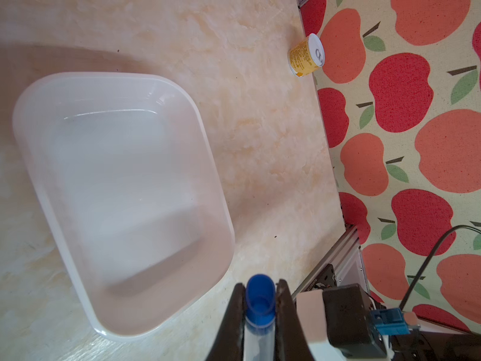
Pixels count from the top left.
How far away does the white tray sit from the point where this was shot, in cm?
19.8
How long do you think the white tray is, in cm?
24.3
Distance between the white tray located at (109, 77) and the capped test tube located at (258, 339) please
Measure in cm.
24.0
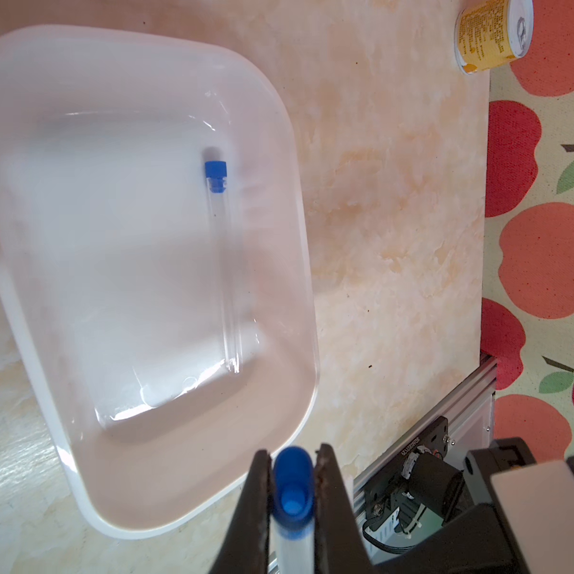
How far away does the tray sit from the point where this was shot, in cm?
15.4
How long do you think the tray is, in cm?
24.9
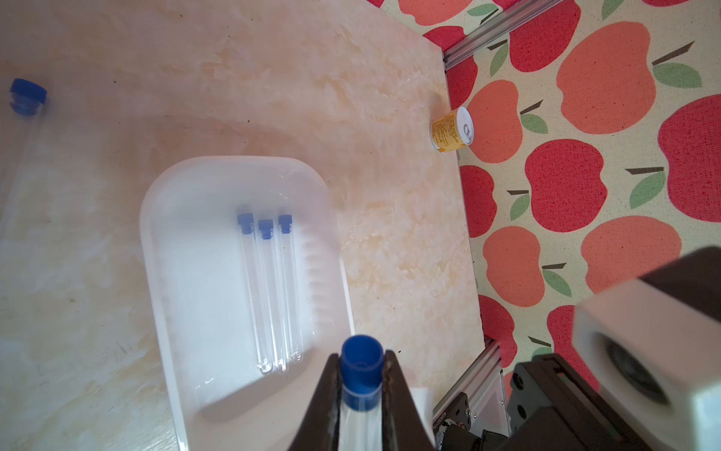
How far away does the yellow can sit from the point where this was shot, in cm?
51.8
